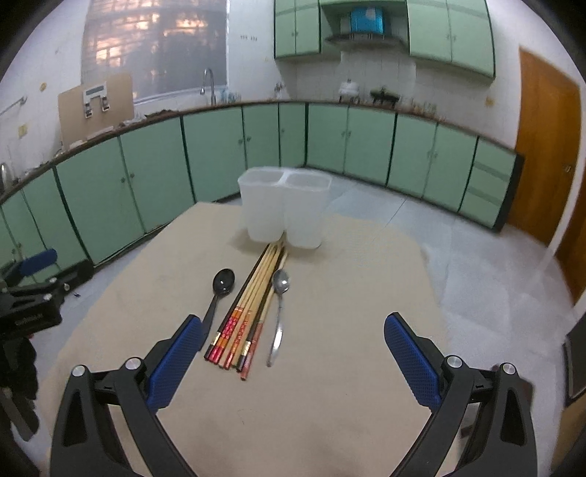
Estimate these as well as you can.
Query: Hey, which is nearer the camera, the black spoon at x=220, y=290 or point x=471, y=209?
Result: The black spoon at x=220, y=290
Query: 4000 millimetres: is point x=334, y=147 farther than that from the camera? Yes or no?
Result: No
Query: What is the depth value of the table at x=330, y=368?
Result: Around 22.2 centimetres
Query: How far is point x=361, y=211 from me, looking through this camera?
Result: Around 163.3 centimetres
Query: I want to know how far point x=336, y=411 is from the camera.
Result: Around 17.8 centimetres
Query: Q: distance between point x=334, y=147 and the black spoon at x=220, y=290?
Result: Around 214.6 centimetres
